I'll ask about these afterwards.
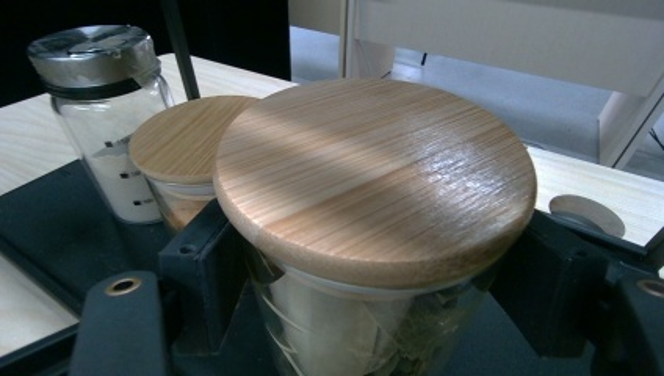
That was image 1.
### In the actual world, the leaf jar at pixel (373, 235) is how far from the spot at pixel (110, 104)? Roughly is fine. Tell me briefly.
It comes to 17 cm.

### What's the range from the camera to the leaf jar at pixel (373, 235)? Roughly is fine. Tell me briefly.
Estimated at 5 cm.

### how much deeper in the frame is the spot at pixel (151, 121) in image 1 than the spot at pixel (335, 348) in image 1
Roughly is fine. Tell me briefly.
9 cm, approximately.

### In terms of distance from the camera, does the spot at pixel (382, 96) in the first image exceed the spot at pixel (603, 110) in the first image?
Nope.

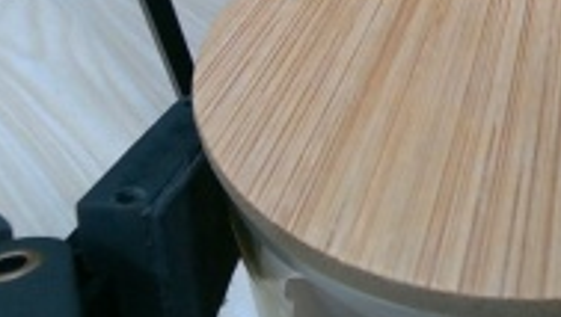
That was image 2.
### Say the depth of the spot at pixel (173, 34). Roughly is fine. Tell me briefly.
The depth is 27 cm.

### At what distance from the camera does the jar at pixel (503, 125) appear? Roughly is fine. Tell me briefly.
Approximately 6 cm.

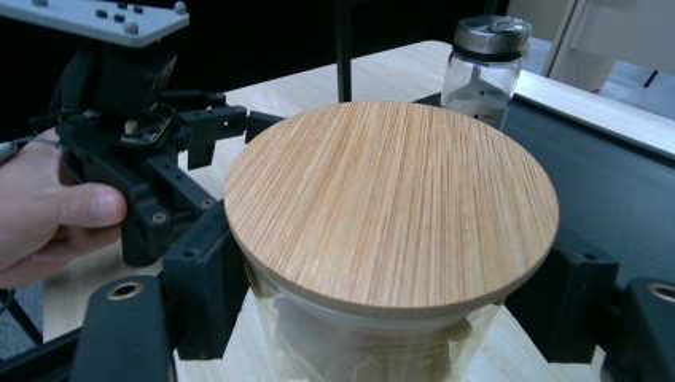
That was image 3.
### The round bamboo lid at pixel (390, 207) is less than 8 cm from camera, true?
Yep.

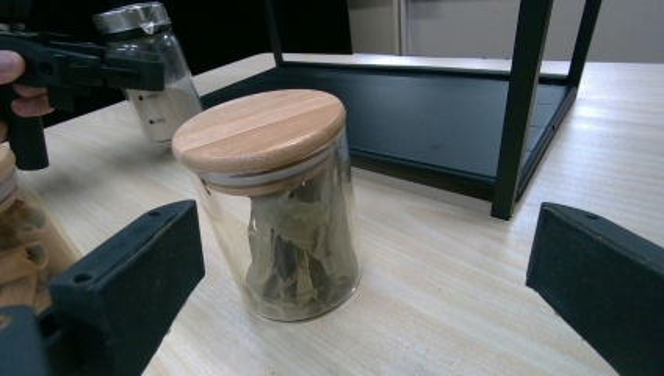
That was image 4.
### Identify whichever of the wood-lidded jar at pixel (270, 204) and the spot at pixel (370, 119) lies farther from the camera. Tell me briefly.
The spot at pixel (370, 119) lies farther out.

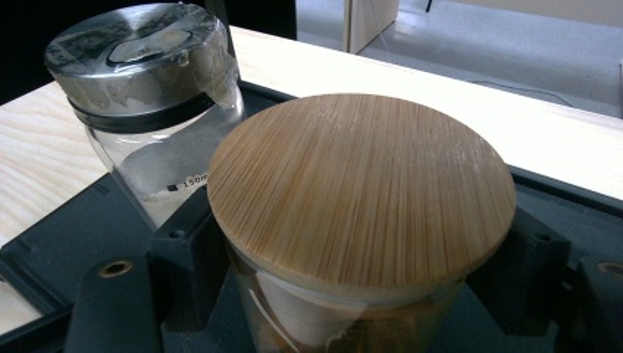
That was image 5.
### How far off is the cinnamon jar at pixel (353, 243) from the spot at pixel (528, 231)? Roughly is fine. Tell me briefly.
They're about 4 cm apart.

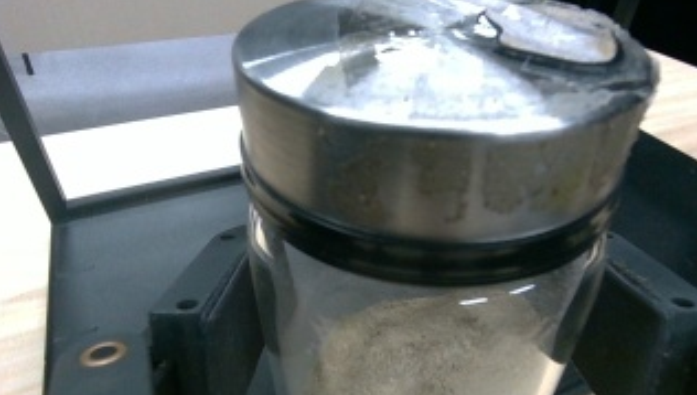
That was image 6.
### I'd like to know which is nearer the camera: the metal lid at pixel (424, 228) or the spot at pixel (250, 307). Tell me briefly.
the metal lid at pixel (424, 228)

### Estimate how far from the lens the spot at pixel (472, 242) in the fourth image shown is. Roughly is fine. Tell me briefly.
That's 18 cm.

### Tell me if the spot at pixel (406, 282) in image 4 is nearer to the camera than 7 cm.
Nope.

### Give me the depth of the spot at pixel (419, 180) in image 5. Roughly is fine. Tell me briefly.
Roughly 7 cm.

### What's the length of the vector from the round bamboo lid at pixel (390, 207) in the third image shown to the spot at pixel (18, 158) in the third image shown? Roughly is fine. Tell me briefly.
Looks like 23 cm.

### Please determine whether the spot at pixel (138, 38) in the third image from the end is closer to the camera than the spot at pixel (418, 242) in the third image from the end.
Nope.

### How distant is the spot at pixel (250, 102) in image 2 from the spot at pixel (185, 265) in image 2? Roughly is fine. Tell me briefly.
Best guess: 2 cm.

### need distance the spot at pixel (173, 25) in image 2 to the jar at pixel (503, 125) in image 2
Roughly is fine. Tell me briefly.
Roughly 23 cm.

